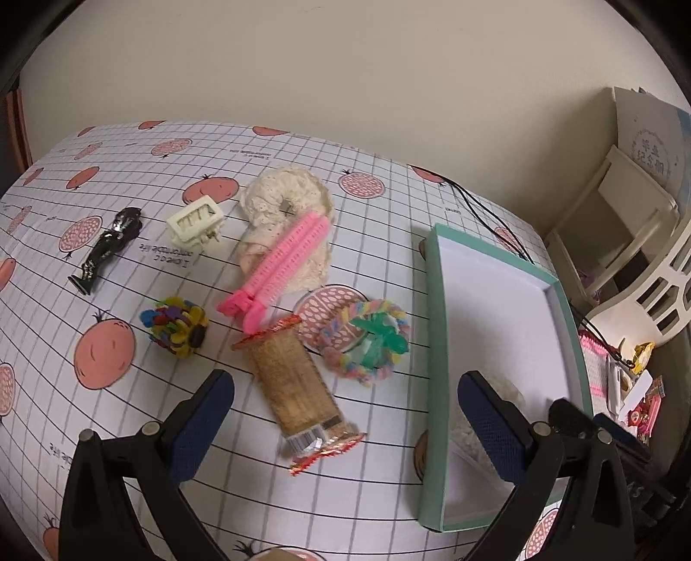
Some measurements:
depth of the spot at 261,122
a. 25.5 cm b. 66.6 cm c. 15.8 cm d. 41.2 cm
d.
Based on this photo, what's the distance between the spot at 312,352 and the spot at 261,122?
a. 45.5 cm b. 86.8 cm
a.
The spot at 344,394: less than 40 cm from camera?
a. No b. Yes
b.
